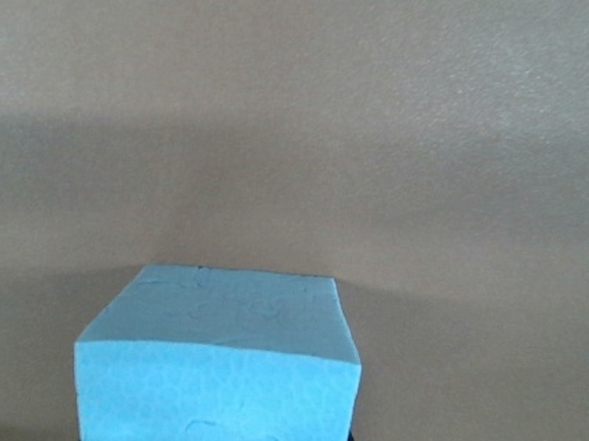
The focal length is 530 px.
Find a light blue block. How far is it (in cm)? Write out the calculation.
Pixel: (217, 375)
Endpoints: (78, 406), (352, 406)
Size in the image = 352 - 78 = 274 px
True size ≈ 6.2 cm
Depth = focal length · true size / size in the image = 530 · 6.2 / 274 = 12.0 cm
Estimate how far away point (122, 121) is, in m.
0.160
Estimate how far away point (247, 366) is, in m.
0.117
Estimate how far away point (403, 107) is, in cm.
15.7
